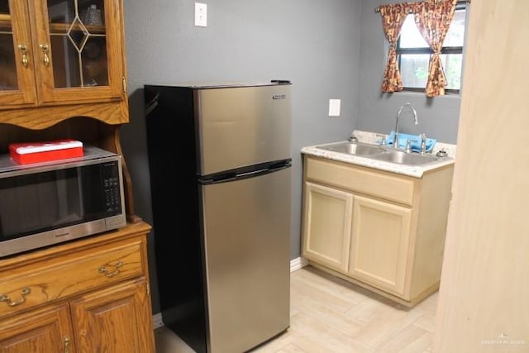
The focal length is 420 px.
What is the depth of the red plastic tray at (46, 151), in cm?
160.3
